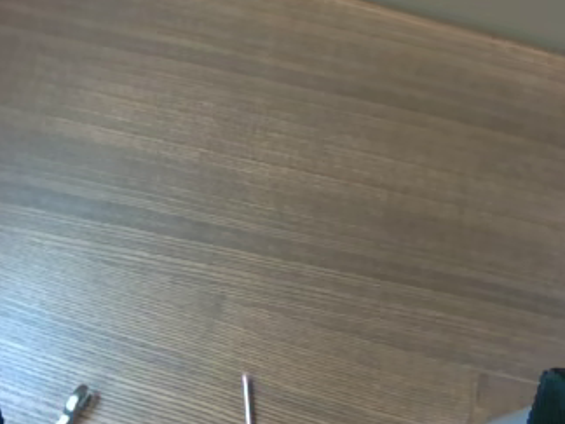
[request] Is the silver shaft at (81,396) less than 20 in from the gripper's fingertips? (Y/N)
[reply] Y
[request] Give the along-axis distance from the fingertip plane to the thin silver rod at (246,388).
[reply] 0.178 m
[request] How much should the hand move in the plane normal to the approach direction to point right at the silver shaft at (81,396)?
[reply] 0.107 m to the left and 0.171 m down
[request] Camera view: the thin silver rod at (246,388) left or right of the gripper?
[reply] left
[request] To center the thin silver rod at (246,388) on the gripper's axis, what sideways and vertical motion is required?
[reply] 0.014 m to the left and 0.175 m down
